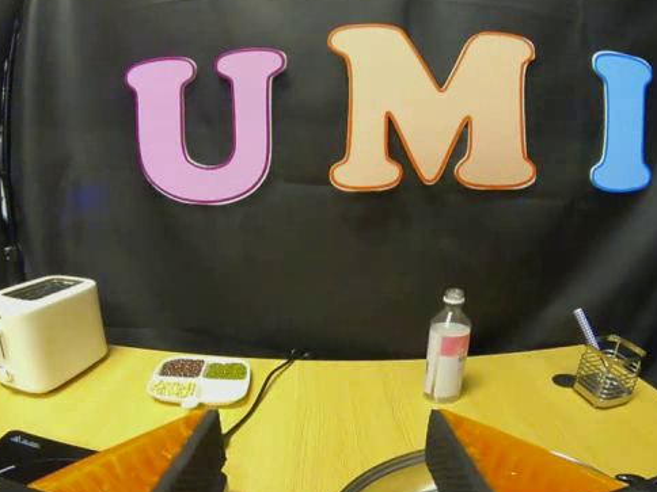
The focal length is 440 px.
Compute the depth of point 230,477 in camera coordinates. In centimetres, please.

About 42.3 cm.

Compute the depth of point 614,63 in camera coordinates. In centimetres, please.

About 58.2 cm.

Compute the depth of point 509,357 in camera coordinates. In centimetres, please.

About 73.5 cm.

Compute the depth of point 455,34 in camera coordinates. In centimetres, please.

About 60.9 cm.

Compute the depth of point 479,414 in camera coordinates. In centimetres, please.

About 55.7 cm.

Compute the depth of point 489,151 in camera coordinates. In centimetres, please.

About 64.4 cm.

